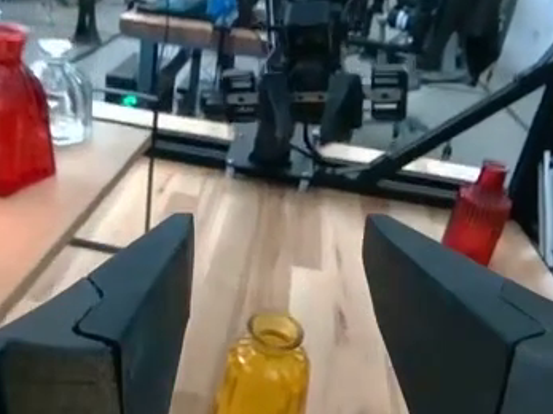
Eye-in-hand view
[INFO] fingertip plane to the red vase seen at (3, 160): 232mm
[INFO] the red vase seen at (3, 160) offset left or right: Left by 173mm
